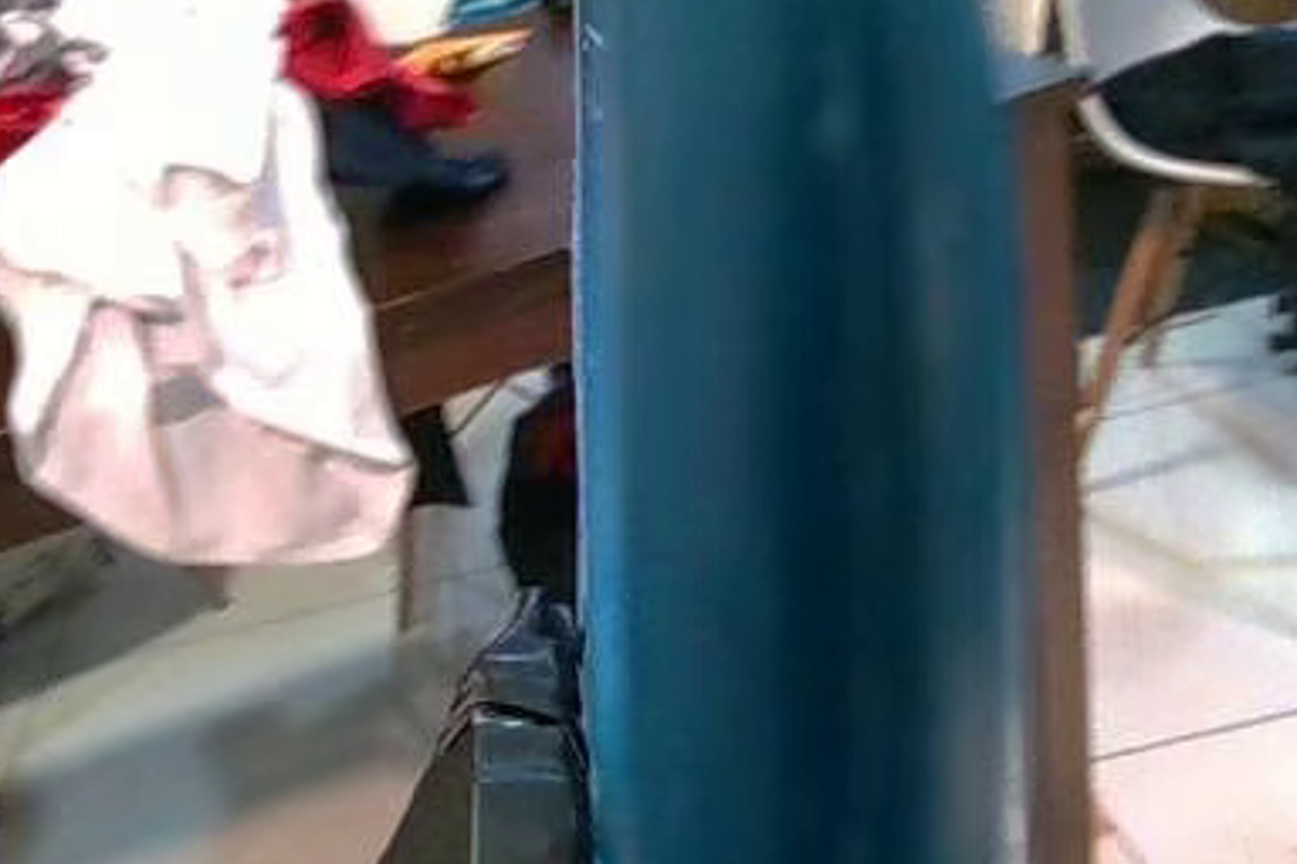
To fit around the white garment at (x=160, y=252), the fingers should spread 7.3in.
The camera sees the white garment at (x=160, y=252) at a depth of 27.7in.
